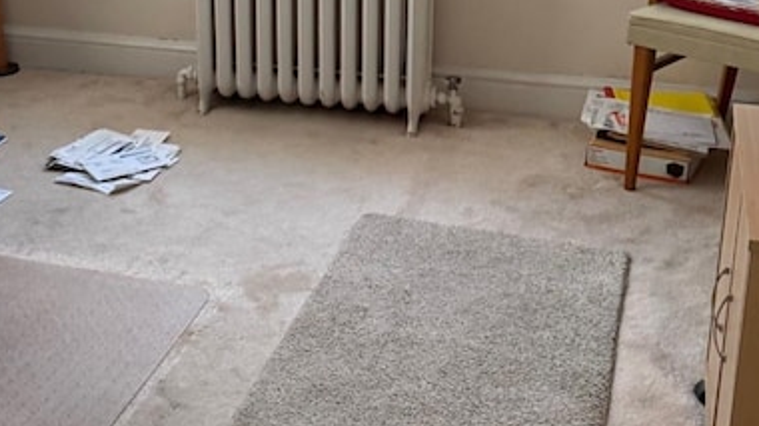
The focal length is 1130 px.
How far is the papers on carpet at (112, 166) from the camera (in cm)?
331.6
